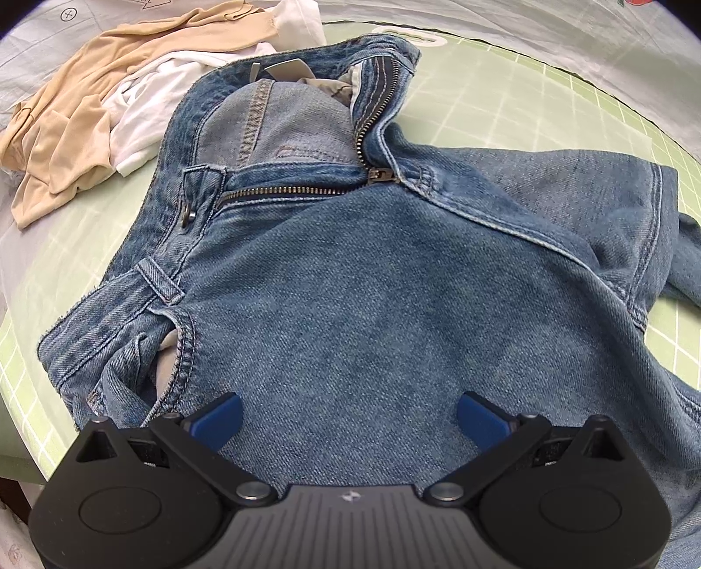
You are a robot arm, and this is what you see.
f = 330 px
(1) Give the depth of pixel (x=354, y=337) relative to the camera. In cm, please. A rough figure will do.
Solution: 15 centimeters
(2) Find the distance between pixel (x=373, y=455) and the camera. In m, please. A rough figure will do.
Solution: 0.13 meters
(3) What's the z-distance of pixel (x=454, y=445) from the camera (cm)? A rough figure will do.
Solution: 13 centimeters
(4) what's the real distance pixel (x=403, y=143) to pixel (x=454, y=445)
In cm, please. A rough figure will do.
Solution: 15 centimeters
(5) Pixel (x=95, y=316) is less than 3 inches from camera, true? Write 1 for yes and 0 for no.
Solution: 0
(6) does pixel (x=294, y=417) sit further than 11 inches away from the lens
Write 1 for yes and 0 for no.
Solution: 0
